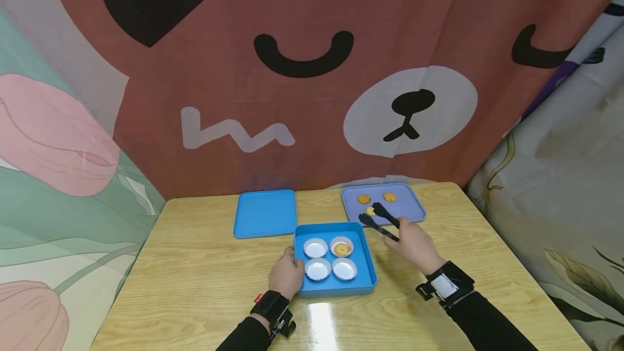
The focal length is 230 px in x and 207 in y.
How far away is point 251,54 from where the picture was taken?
0.438 m

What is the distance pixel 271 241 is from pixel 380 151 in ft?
1.398

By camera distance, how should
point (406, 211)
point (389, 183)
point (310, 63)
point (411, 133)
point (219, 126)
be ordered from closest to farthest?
point (310, 63) < point (219, 126) < point (411, 133) < point (406, 211) < point (389, 183)

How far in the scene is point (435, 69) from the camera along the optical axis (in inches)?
19.35

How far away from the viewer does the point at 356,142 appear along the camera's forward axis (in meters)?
0.629

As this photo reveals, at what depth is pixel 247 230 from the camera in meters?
0.658

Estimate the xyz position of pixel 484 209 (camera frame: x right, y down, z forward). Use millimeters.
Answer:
(548, 117, 723)

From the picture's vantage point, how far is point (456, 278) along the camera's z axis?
15.71 inches

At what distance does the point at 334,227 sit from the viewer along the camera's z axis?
644 millimetres

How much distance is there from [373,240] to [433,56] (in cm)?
51.0

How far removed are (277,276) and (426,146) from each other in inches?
22.02

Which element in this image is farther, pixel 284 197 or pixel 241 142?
pixel 284 197

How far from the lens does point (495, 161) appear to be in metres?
0.698

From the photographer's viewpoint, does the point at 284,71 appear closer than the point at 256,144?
Yes

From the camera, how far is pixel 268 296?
0.451 m

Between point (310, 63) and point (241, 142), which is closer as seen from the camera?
point (310, 63)

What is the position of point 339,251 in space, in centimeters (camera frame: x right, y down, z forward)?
(7.7, 22.2, 60.9)

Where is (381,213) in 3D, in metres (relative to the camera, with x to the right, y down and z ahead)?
(0.182, 0.105, 0.581)

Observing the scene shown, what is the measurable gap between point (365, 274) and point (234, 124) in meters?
0.521

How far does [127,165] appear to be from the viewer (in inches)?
24.03

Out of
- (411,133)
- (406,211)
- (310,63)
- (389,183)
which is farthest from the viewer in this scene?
(389,183)

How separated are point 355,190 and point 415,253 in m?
0.356

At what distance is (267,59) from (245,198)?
18.61 inches
